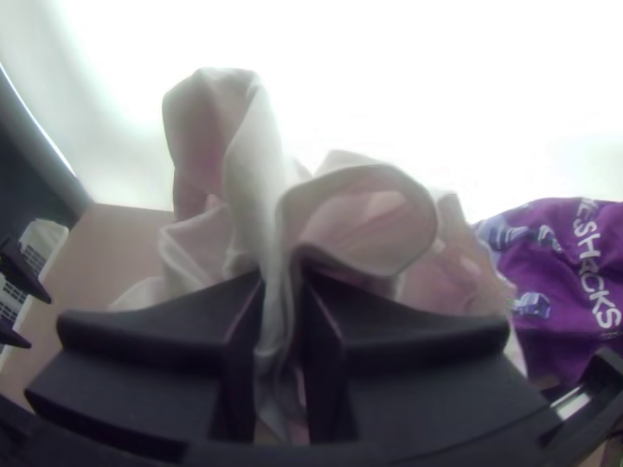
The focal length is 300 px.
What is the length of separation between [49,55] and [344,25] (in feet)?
2.413

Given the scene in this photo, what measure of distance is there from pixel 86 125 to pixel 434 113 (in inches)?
33.54

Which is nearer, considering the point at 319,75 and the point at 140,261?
the point at 319,75

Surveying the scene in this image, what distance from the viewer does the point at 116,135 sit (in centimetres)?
61.5

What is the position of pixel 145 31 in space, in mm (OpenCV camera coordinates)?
(-281, -342, 363)

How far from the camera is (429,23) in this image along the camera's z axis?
28.3 cm

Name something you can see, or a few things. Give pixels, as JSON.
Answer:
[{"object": "t-shirt", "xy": [249, 164]}]

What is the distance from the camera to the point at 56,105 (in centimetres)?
57.5

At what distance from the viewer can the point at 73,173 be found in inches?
35.18

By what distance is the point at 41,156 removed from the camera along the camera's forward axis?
2.545ft

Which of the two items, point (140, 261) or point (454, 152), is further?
point (140, 261)

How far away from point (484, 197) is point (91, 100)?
2.910 feet

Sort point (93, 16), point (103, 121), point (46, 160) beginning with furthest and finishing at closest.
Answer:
point (46, 160) > point (103, 121) > point (93, 16)

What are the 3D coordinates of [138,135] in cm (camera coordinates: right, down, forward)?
(-40.7, -22.5, 59.0)

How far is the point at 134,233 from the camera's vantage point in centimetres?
58.5

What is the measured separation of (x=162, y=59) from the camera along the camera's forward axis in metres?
0.408

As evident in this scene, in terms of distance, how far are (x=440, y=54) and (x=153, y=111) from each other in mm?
545

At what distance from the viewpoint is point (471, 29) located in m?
0.270
